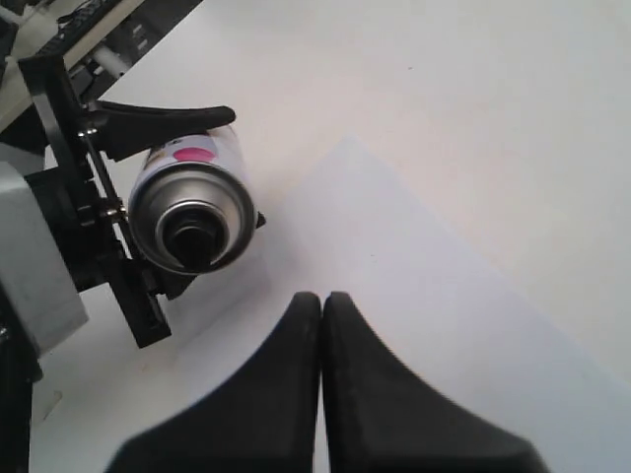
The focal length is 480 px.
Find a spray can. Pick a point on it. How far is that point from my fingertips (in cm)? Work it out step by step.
Where the fingertips would meet: at (320, 353), depth: about 12.0 cm
Spray can: at (193, 212), depth: about 24.1 cm
Ahead = object depth - fingertip depth = 24.1 - 12.0 = 12.1 cm
Right of the fingertips: about -6.1 cm
Down from the fingertips: about -3.6 cm
Straight-line distance = sqrt(ahead^2 + right^2 + down^2) = sqrt(12.1^2 + (-6.1)^2 + (-3.6)^2) = 14.0 cm
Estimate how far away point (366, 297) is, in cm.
31.4
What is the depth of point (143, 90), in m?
0.739
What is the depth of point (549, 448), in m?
0.218
